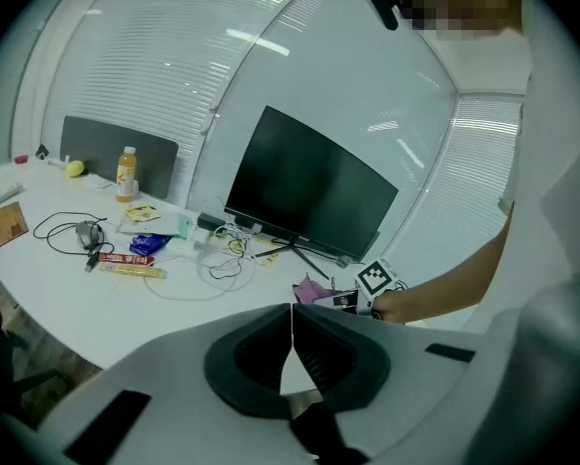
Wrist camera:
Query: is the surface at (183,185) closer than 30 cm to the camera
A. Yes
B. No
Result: B. No
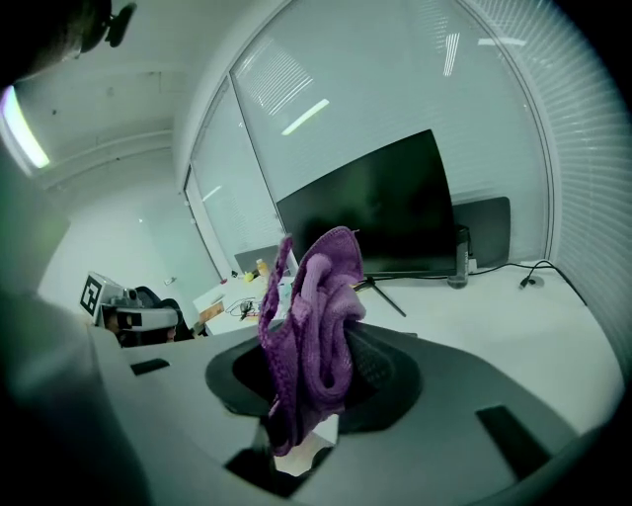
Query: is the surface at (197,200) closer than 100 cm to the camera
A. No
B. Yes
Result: A. No
